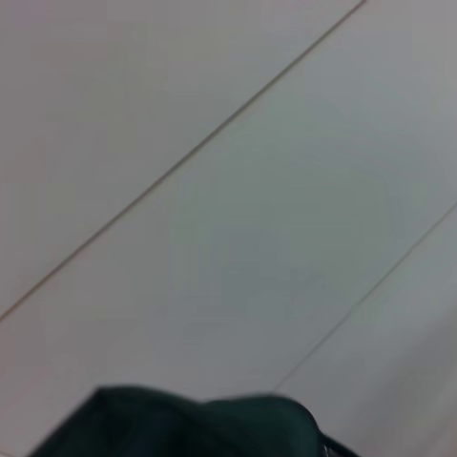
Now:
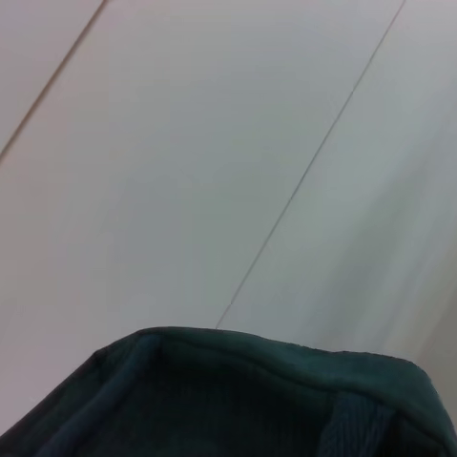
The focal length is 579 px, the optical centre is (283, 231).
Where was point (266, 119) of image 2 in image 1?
[367, 217]
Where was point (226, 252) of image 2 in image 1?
[296, 329]
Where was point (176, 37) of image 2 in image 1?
[312, 129]
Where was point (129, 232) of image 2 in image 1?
[220, 287]
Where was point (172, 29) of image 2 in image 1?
[311, 122]
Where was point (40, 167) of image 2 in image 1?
[169, 212]
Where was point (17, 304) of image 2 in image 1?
[110, 327]
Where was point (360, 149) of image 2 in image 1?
[444, 265]
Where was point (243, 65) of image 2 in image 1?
[361, 165]
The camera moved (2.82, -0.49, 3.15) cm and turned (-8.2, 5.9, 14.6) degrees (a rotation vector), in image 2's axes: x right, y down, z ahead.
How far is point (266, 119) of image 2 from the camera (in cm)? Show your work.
In image 1: (367, 217)
Lens distortion: small
Corrected for the turn = (367, 217) rotated by (8.2, -5.9, -14.6) degrees = (291, 121)
Parallax in x = 291 - 266 = 25 px
Pixels from centre = 291 - 283 = 8 px
Depth = (focal length * move right - pixels from centre * move ahead) / parallax = (579 * 2.82 - 8 * 3.15) / 25 = (1632.78 - 25.2) / 25 = 1607.58 / 25 = 64.3 cm
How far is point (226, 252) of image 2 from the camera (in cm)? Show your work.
In image 1: (296, 329)
Lens distortion: small
Corrected for the turn = (296, 329) rotated by (8.2, -5.9, -14.6) degrees = (251, 247)
Parallax in x = 251 - 226 = 25 px
Pixels from centre = 251 - 283 = -32 px
Depth = (focal length * move right - pixels from centre * move ahead) / parallax = (579 * 2.82 - (-32) * 3.15) / 25 = (1632.78 - (-100.8)) / 25 = 1733.58 / 25 = 69.3 cm
